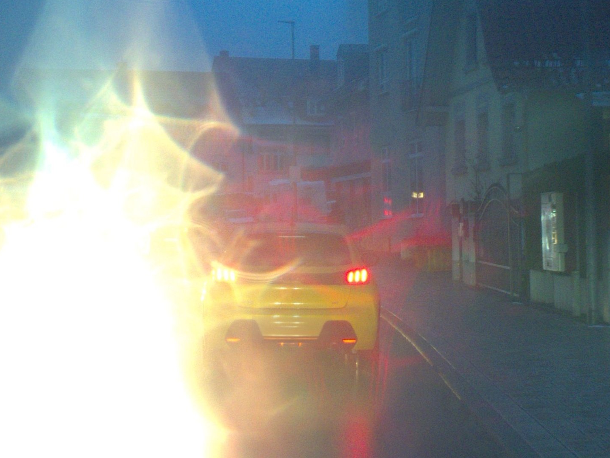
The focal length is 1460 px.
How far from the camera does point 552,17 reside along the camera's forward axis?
30.7 meters

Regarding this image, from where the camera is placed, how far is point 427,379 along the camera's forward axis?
13.2 meters

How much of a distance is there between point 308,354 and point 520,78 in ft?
57.5

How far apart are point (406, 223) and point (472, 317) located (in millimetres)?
28145

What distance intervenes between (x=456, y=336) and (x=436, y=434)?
743 cm

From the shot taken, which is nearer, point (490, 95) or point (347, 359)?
point (347, 359)

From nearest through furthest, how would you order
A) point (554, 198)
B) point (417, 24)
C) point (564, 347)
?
point (564, 347) < point (554, 198) < point (417, 24)

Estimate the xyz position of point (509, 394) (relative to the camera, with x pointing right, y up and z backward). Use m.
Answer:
(1.69, -1.36, -12.03)

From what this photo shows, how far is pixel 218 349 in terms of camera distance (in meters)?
13.2

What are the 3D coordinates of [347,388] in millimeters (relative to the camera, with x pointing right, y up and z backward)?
(377, -1418, -13036)

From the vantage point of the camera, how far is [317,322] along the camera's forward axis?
13.1 m

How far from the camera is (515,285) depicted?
969 inches

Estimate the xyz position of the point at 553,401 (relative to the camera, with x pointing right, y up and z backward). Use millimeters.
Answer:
(1957, -1347, -11479)

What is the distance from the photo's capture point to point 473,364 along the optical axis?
572 inches

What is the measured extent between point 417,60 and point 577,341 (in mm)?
31378

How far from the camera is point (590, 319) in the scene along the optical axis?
1881 centimetres

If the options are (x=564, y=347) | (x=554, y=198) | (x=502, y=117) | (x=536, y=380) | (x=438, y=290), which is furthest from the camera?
(x=502, y=117)

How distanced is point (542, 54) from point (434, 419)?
20168 millimetres

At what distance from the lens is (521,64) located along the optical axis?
29.7 meters

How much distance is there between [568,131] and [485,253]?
3855 mm

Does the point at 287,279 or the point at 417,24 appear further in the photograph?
the point at 417,24

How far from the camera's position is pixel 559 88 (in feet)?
96.1

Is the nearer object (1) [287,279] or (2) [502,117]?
(1) [287,279]
